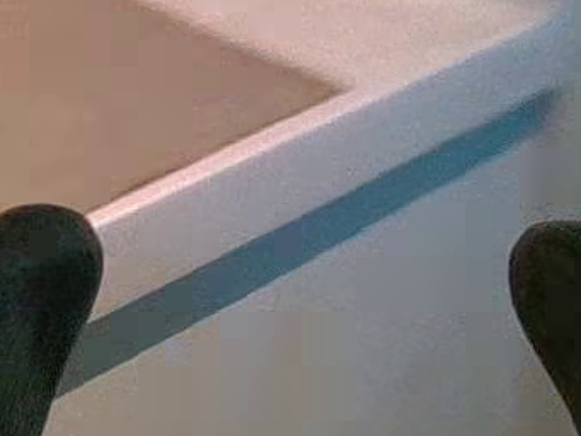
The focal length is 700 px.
How much extra distance from the camera does the spot at pixel (258, 239) have compared with the spot at pixel (552, 341)?
=> 14.4 cm
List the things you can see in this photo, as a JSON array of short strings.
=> ["white surface with a raised edge", "brownish area on the surface", "dark shadow band under the edge", "pale panel below the edge", "two black gripper fingers"]
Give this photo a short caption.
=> Gripper near a white counter edge
Of the two, the spot at pixel (529, 94) and the spot at pixel (345, 104), which one is farther back?
=> the spot at pixel (529, 94)
Let me know the depth of the white counter near (350, 150).
=> 24.1 cm
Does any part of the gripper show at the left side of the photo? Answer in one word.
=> Yes
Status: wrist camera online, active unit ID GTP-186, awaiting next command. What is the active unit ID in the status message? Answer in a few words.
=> GTP-186
